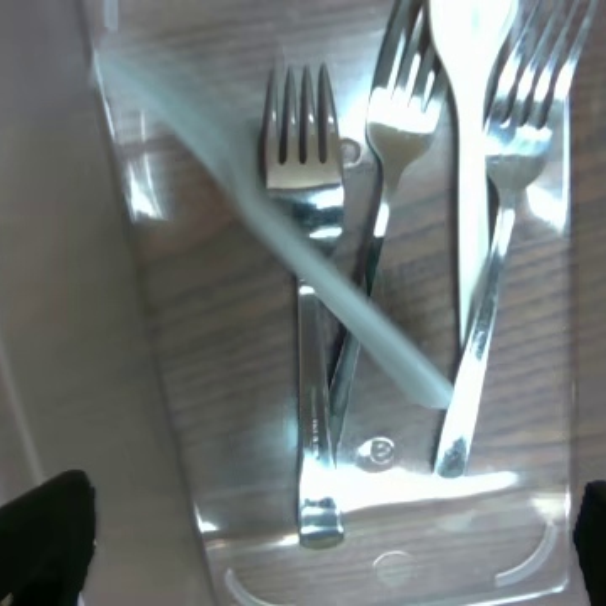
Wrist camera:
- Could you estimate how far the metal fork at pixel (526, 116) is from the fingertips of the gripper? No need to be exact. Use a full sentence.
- Distance from the claw tips to the metal fork at pixel (526, 116) is estimated at 16 cm.
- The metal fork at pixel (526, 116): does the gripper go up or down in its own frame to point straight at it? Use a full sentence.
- For pointing at the metal fork at pixel (526, 116), the required vertical shift in gripper coordinates is up.
